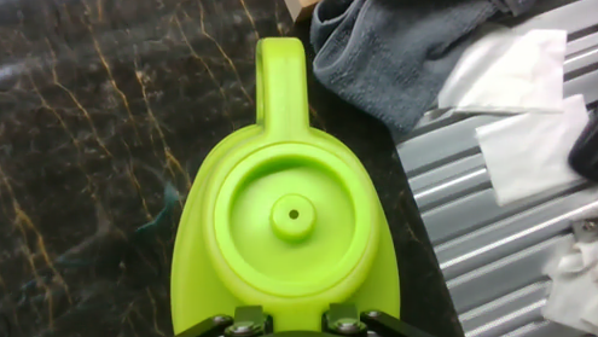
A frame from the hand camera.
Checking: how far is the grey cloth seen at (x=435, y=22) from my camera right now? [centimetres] 52.8 cm
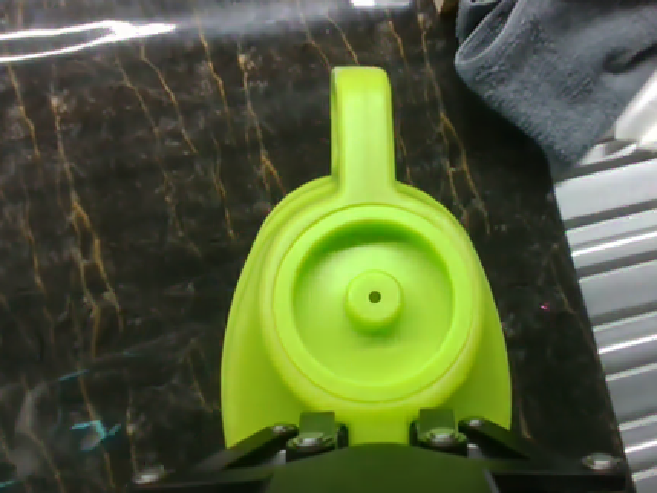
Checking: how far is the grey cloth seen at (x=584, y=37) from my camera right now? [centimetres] 50.5 cm
